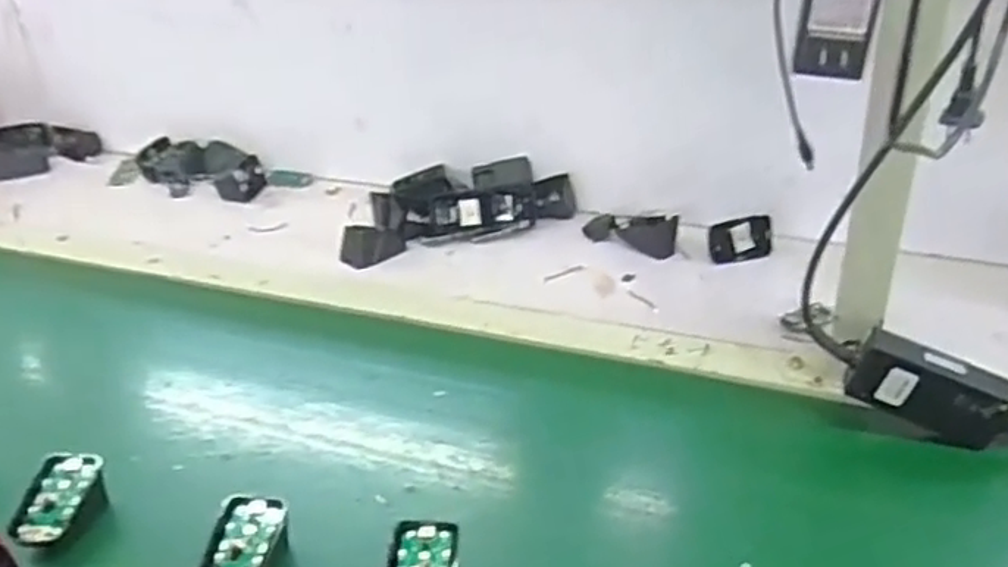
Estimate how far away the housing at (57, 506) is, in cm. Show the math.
Opposite edges: (92, 454), (34, 549)
Actual size ≈ 7.8 cm
Size in the image = √((92 − 34)² + (549 − 454)²) = 111 px
Focal length ≈ 870 px
Distance = focal length × actual size ÷ size in the image = 870 × 7.8 ÷ 111 = 61.1 cm
